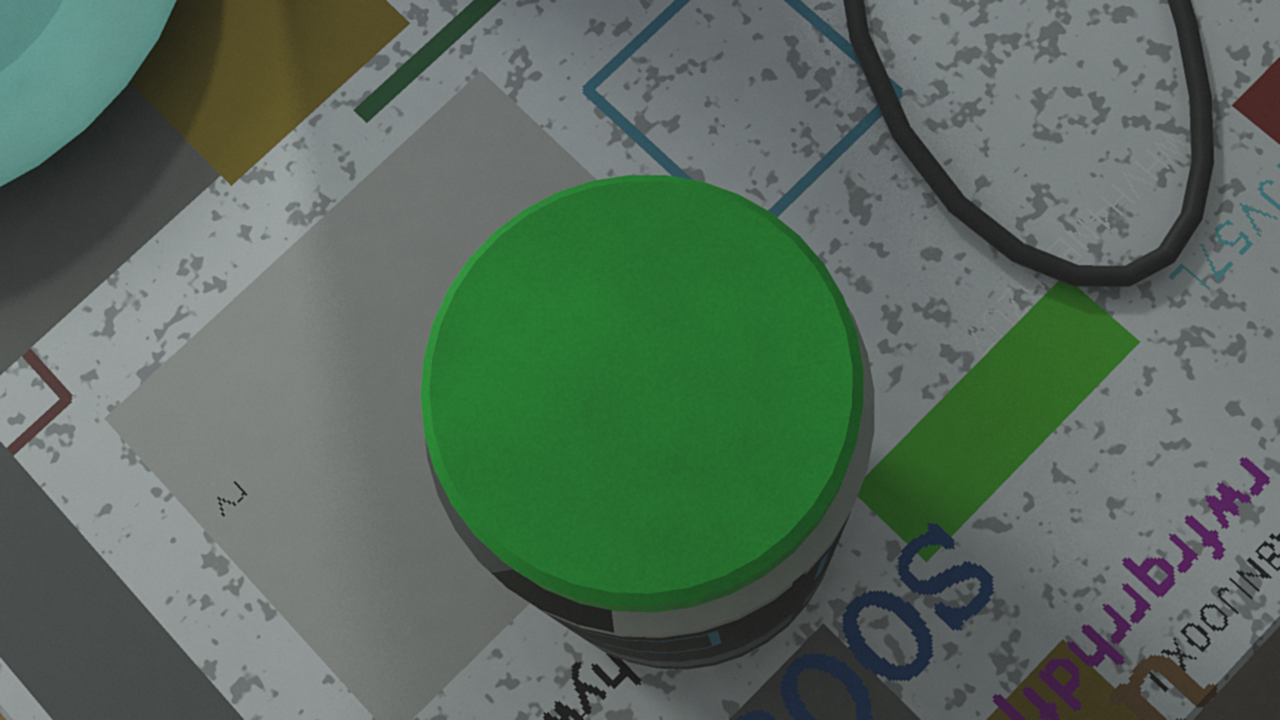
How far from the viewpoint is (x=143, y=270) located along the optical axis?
430mm

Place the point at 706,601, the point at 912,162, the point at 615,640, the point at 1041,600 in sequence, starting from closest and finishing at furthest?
1. the point at 706,601
2. the point at 615,640
3. the point at 1041,600
4. the point at 912,162

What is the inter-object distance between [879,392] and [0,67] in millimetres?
271

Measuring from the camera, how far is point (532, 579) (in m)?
0.25

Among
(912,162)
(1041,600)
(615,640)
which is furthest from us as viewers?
(912,162)

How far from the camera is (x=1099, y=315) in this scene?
1.335 feet

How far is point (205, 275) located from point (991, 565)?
229mm

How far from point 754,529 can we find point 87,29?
0.29 m

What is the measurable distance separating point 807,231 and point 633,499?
18.1 centimetres

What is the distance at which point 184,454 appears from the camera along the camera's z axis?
41.5cm

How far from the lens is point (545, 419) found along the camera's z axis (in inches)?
10.20

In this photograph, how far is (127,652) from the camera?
0.40 metres

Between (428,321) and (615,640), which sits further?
(428,321)

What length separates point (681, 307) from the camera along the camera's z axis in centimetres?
26.2

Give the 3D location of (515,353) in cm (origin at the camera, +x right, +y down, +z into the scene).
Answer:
(-2.1, -0.1, 26.2)

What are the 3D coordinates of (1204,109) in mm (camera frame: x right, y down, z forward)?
(153, -68, 413)

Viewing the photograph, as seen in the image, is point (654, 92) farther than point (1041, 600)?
Yes

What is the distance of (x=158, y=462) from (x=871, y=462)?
0.19 meters

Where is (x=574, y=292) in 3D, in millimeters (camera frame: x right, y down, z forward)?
(-11, -12, 264)

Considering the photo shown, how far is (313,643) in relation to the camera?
1.313ft

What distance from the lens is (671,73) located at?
0.43m

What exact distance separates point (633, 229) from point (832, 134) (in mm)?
173

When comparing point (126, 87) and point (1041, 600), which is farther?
point (126, 87)
